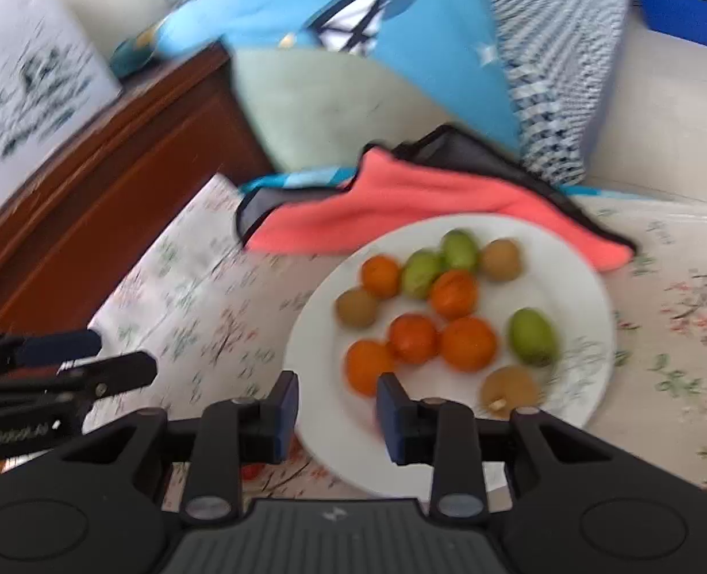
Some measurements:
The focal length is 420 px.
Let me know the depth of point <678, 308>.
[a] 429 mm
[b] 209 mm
b
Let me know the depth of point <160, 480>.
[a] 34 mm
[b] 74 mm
b
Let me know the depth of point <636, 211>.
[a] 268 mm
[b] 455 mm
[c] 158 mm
a
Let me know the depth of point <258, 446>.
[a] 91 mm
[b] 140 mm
a
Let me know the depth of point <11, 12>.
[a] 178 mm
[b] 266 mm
b
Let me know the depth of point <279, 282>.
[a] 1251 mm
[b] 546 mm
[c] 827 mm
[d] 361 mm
d
